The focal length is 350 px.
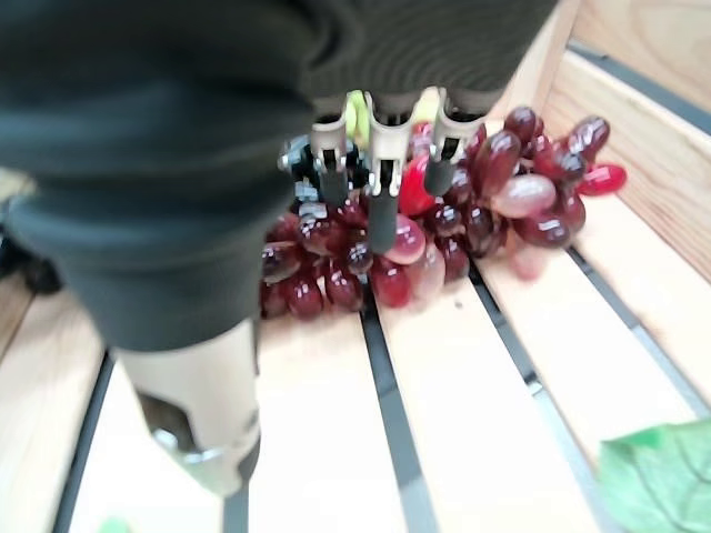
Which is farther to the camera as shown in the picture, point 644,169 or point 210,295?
point 644,169

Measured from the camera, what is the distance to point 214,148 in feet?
0.155

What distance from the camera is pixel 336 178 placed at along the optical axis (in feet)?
0.545

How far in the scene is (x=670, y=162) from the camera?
25.0 centimetres

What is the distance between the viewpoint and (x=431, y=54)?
6.4 centimetres

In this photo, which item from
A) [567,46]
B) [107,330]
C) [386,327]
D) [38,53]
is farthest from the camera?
[567,46]

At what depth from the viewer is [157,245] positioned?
0.050 metres

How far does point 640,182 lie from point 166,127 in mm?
348

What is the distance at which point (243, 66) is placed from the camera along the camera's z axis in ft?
0.150

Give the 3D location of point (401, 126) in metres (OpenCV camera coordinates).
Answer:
(0.023, -0.059, 0.132)

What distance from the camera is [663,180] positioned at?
0.841ft

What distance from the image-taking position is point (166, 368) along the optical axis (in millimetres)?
63

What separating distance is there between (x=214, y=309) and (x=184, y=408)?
0.023 m

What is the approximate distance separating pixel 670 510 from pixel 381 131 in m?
0.206

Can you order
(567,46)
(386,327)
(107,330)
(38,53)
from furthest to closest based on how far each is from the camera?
1. (567,46)
2. (386,327)
3. (107,330)
4. (38,53)

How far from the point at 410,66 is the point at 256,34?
0.108 ft

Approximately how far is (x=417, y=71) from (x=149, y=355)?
0.072 meters

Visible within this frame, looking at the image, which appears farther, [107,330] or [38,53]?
[107,330]

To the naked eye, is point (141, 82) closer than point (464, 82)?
Yes

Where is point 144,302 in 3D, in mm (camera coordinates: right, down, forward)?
(-30, 3, 55)

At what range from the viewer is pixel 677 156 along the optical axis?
9.67 inches

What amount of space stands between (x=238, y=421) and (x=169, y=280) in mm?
38

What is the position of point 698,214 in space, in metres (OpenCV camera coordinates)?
(0.246, -0.047, 0.238)
